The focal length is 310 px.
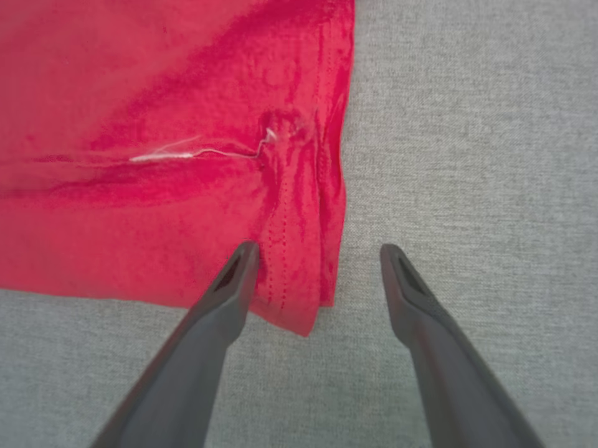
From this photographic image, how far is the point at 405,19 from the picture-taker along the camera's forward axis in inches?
5.62

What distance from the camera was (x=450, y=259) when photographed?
122mm

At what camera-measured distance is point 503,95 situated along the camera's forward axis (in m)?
0.13

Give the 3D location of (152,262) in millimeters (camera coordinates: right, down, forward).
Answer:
(-61, 16, 129)

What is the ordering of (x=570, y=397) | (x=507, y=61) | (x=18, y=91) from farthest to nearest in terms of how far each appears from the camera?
(x=18, y=91) > (x=507, y=61) > (x=570, y=397)

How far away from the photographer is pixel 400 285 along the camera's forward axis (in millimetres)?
84

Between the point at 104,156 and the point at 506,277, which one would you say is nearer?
the point at 506,277

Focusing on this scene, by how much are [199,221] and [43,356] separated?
10.8 centimetres

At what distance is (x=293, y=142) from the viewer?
0.12m

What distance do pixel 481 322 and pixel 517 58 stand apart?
4.64 inches

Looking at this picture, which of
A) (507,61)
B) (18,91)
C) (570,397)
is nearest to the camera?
(570,397)

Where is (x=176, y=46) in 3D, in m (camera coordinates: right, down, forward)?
(-0.060, -0.087, 0.148)

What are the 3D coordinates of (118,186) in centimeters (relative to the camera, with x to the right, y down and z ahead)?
(-8.1, -1.7, 13.8)

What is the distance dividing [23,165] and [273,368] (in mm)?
154

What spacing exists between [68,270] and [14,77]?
12.2 cm

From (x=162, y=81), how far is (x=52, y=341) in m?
0.14

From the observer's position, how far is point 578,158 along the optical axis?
12.0 centimetres

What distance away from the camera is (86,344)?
141 millimetres

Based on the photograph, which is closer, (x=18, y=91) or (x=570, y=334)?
(x=570, y=334)

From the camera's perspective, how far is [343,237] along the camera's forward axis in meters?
0.13

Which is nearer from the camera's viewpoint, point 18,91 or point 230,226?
point 230,226

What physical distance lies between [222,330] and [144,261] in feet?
0.23

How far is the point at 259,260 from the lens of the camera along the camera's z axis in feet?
0.34
